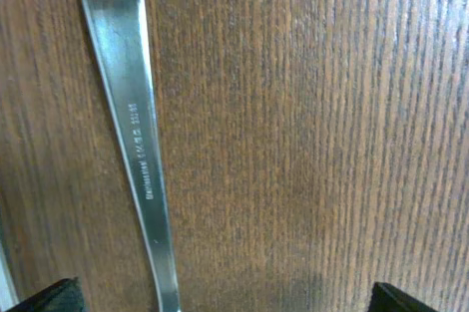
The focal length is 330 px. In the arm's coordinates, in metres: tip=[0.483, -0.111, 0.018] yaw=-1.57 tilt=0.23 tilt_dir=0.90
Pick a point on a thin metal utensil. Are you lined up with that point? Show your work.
Thin metal utensil: pixel (116, 18)
Spot straight below the gripper: (233, 259)
Gap right in the image ~ -0.036 m
Gap up in the image ~ 0.078 m
Image right, in the arm's axes = (cos(yaw), sin(yaw)) = (cos(-1.57), sin(-1.57)) = (0.001, -1.000)
Image up, in the arm's axes = (-sin(yaw), cos(yaw)) = (1.000, 0.001)
Move = gap right * image right + gap up * image up = -0.036 * (0.001, -1.000) + 0.078 * (1.000, 0.001) = (0.078, 0.036) m
Goal = tip + move = (0.483, -0.111) + (0.078, 0.036) = (0.561, -0.075) m
Length of the move = sqrt(0.078**2 + 0.036**2) = 0.086 m
Lined up (within 0.02 m)? 0.086 >= 0.02, so no
